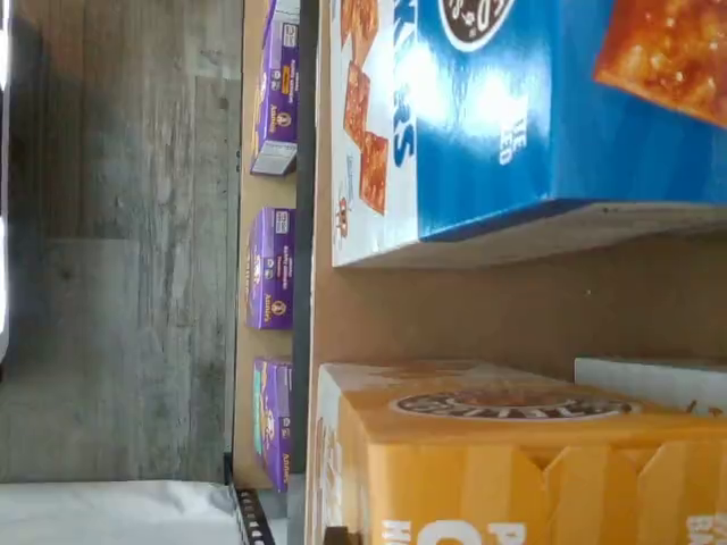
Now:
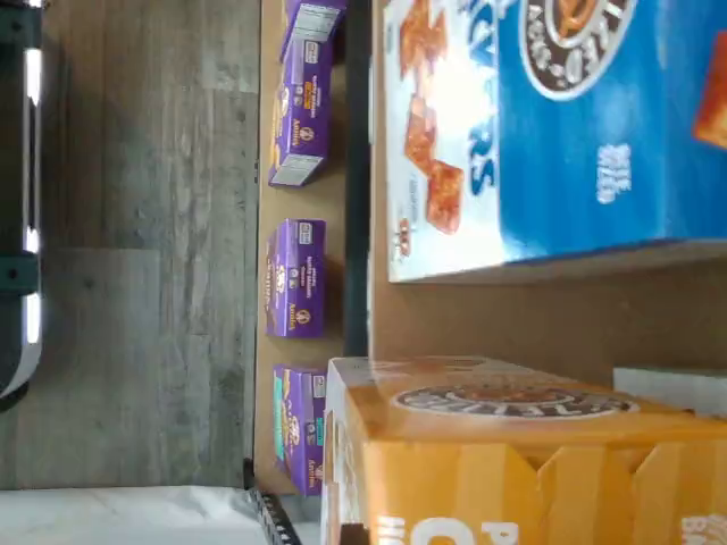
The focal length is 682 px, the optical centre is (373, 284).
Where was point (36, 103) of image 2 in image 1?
[4, 87]
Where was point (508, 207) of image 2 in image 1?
[424, 177]
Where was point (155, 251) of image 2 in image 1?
[134, 241]
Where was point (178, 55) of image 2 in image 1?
[160, 40]
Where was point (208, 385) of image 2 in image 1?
[188, 378]
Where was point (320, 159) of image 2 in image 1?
[297, 146]
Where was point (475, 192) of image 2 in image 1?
[398, 163]
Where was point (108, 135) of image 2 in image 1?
[87, 122]
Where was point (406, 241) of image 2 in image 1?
[344, 221]
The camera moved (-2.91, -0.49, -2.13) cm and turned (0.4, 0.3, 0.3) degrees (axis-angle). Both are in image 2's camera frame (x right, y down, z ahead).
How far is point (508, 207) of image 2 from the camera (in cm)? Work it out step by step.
Same point in image 1: (424, 177)
Lens distortion: small
Without the rotation = (424, 177) rotated by (-0.4, -0.3, -0.3) degrees = (420, 182)
Parallax in x = 420 - 508 = -88 px
Pixels from centre = 420 - 373 = 47 px
Depth = (focal length * move right - pixels from centre * move ahead) / parallax = (682 * (-2.91) - 47 * (-2.13)) / (-88) = (-1984.62 - (-100.11)) / (-88) = -1884.51 / (-88) = 21.4 cm
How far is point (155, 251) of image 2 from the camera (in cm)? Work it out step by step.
Same point in image 1: (134, 241)
Lens distortion: small
Without the rotation = (134, 241) rotated by (-0.4, -0.3, -0.3) degrees = (130, 247)
Parallax in x = 130 - 155 = -25 px
Pixels from centre = 130 - 373 = -243 px
Depth = (focal length * move right - pixels from centre * move ahead) / parallax = (682 * (-2.91) - (-243) * (-2.13)) / (-25) = (-1984.62 - 517.59) / (-25) = -2502.21 / (-25) = 100.1 cm
